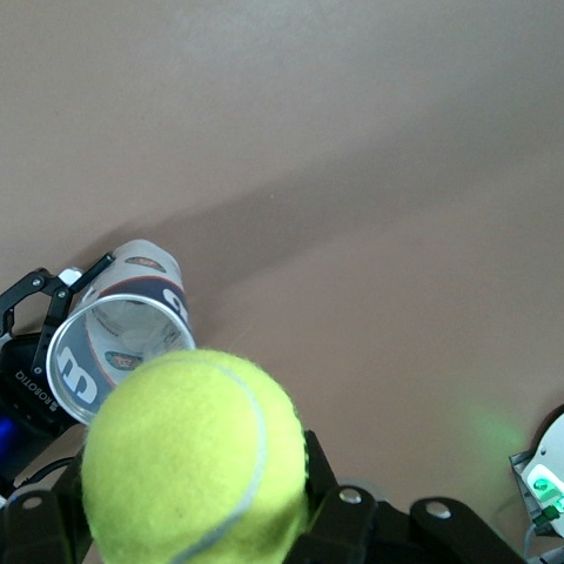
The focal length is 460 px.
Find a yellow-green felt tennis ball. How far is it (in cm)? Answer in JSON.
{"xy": [195, 461], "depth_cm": 11.0}
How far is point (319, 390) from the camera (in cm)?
50.2
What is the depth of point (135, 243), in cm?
38.5
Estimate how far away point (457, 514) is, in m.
0.100
